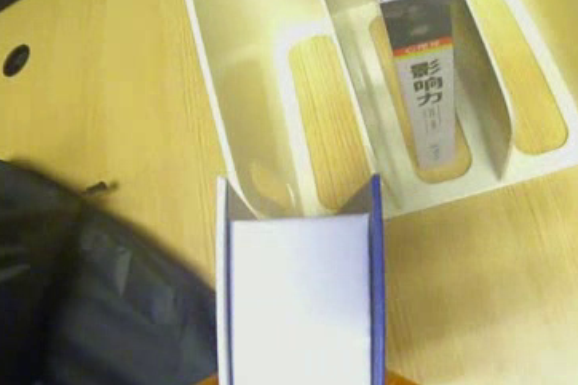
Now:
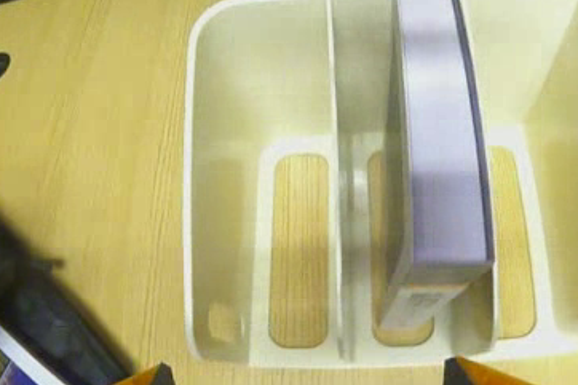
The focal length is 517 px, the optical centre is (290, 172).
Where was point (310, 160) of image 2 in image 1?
[317, 41]
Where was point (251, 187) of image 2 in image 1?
[271, 78]
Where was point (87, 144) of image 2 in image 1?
[118, 93]
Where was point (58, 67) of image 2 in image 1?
[73, 42]
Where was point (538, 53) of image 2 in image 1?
out of view
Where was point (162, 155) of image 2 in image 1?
[187, 81]
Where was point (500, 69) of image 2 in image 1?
out of view
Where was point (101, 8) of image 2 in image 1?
out of view
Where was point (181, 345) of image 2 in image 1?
hidden
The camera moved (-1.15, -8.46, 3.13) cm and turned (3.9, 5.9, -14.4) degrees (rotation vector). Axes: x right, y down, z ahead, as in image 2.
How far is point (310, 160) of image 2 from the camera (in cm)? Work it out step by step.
Same point in image 1: (317, 41)
Lens distortion: too large to triangulate
Depth by eye ≈ 44.5 cm
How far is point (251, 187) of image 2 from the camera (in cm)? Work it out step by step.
Same point in image 1: (271, 78)
Lens distortion: too large to triangulate
Depth by eye ≈ 42.4 cm
